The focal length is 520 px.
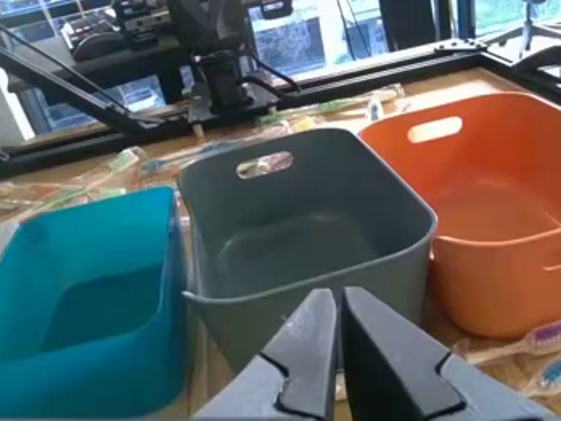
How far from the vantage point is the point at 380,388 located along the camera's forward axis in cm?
7.6

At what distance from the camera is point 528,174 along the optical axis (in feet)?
1.34

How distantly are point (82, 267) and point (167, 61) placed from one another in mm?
744

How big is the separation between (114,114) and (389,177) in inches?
20.93

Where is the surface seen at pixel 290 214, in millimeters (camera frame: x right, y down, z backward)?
(9, 4, -448)

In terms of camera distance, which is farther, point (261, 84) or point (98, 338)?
point (261, 84)

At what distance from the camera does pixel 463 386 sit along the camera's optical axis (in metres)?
0.06

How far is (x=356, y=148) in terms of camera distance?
1.275 ft

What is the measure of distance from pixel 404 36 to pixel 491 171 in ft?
10.26

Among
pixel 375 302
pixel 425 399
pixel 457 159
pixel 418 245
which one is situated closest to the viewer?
pixel 425 399

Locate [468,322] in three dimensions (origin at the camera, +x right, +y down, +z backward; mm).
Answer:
(107, 64, -292)

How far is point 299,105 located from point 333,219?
352mm

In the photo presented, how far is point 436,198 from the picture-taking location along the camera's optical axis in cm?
44.1

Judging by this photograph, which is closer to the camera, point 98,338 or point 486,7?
point 98,338

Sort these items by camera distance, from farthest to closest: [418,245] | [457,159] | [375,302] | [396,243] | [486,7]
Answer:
1. [486,7]
2. [457,159]
3. [396,243]
4. [418,245]
5. [375,302]

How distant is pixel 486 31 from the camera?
344.1 centimetres

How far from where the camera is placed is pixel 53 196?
61.0 centimetres

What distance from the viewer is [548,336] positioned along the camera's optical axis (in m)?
0.28

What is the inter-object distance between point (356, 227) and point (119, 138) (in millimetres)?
463

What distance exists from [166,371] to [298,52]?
10.794 feet

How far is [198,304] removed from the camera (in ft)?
0.83

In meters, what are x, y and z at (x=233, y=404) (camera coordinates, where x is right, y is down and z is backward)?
(-0.005, 0.023, -0.060)

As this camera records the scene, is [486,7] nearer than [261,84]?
No
